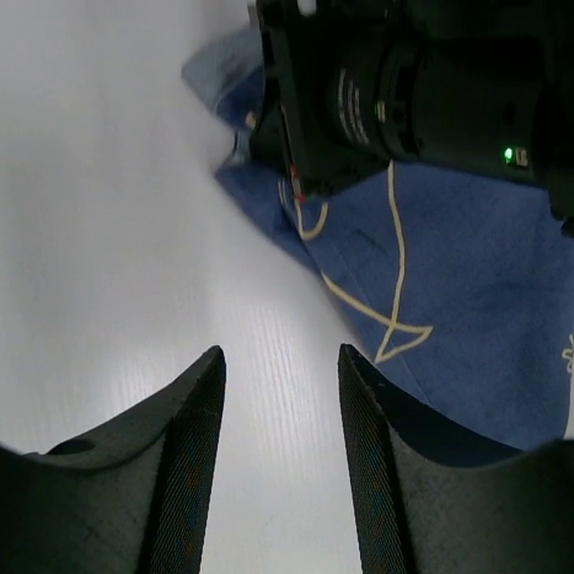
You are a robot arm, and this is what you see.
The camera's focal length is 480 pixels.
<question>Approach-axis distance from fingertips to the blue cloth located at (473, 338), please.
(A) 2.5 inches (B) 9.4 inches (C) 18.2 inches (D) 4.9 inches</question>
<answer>D</answer>
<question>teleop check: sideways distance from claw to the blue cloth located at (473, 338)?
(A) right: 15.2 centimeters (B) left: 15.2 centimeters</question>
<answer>A</answer>
